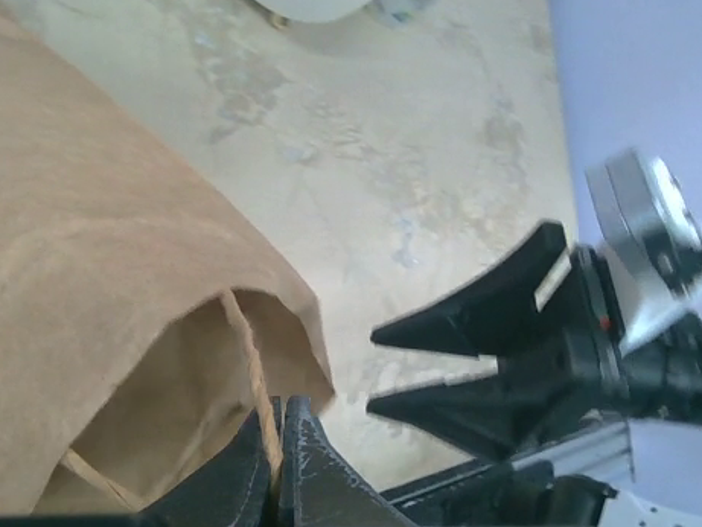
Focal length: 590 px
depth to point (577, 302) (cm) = 28.1
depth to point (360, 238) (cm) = 64.1
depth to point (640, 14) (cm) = 86.5
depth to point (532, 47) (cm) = 88.1
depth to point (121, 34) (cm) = 51.0
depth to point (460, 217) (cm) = 74.1
